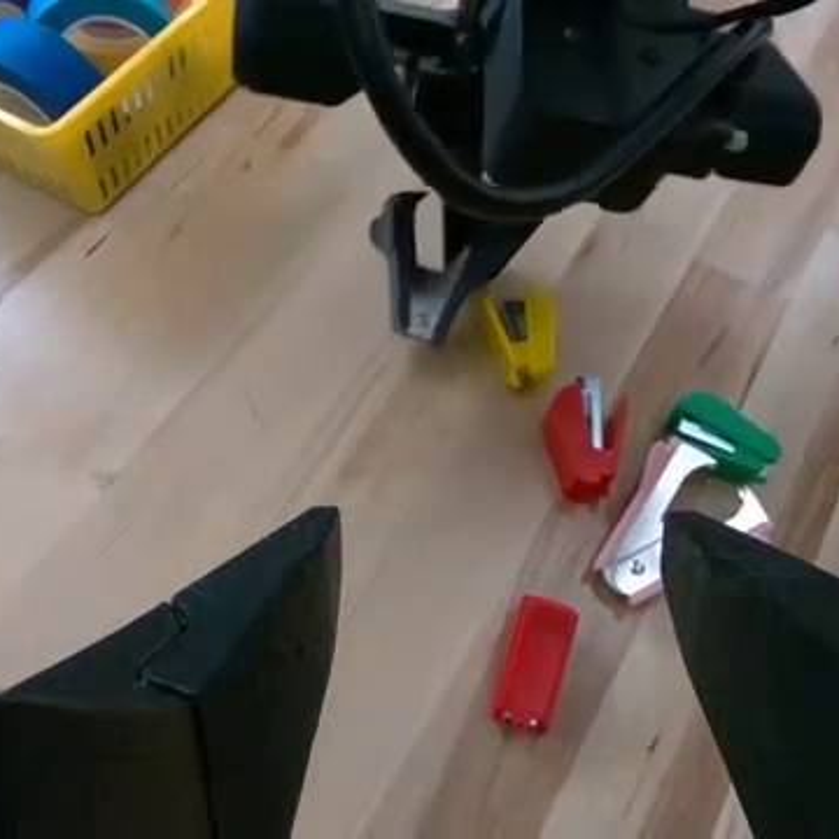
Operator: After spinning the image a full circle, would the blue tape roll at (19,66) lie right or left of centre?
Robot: Left
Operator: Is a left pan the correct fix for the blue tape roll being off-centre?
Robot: Yes
